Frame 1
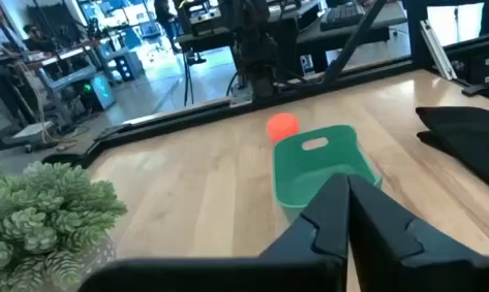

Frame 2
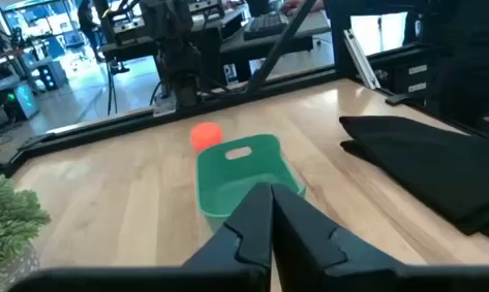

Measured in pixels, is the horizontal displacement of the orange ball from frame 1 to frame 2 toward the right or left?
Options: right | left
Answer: left
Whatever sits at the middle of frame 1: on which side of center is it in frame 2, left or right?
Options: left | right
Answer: left
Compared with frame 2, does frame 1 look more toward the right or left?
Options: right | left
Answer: left
